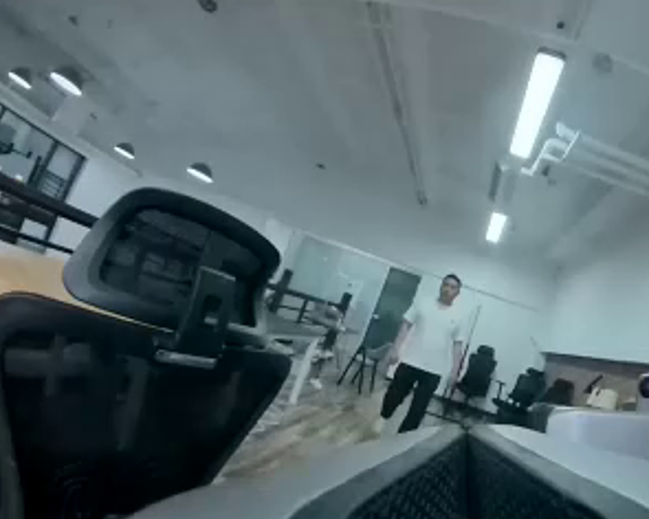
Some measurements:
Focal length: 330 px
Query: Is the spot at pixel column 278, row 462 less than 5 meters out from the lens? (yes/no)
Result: yes
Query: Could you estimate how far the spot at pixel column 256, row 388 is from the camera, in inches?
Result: 26
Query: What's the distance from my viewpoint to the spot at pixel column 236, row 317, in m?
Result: 0.62
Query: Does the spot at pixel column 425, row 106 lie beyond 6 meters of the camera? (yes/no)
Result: no
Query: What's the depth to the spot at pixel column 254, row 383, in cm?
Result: 65
